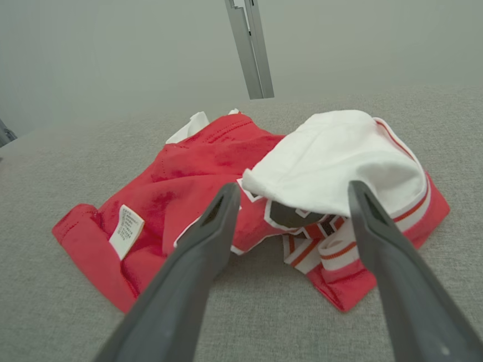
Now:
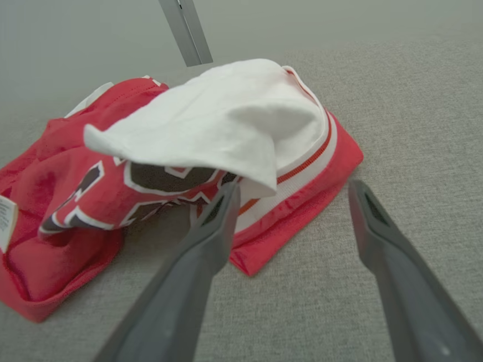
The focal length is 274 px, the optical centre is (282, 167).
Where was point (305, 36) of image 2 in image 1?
[363, 74]
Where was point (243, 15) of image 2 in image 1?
[306, 52]
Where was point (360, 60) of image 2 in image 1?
[431, 109]
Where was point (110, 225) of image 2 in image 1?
[241, 252]
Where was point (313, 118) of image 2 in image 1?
[416, 174]
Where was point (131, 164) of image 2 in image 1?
[271, 204]
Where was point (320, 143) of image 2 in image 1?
[420, 197]
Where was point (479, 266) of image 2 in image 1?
out of view
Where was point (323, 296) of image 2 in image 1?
hidden
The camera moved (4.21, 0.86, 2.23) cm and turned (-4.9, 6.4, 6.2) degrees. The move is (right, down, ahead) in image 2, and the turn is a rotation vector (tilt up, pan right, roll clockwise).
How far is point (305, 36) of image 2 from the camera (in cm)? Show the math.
In image 1: (363, 74)
Lens distortion: small
Corrected for the turn = (363, 74) rotated by (4.9, -6.4, -6.2) degrees = (321, 43)
Shift in x = 321 - 305 = 16 px
Pixels from centre = 321 - 282 = 39 px
Depth = (focal length × move right - pixels from centre × move ahead) / shift = (274 × 4.21 - 39 × 2.23) / 16 = (1153.54 - 86.97) / 16 = 1066.57 / 16 = 66.7 cm
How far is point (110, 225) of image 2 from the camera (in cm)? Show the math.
In image 1: (241, 252)
Lens distortion: small
Corrected for the turn = (241, 252) rotated by (4.9, -6.4, -6.2) degrees = (219, 234)
Shift in x = 219 - 110 = 109 px
Pixels from centre = 219 - 282 = -63 px
Depth = (focal length × move right - pixels from centre × move ahead) / shift = (274 × 4.21 - (-63) × 2.23) / 109 = (1153.54 - (-140.49)) / 109 = 1294.03 / 109 = 11.9 cm
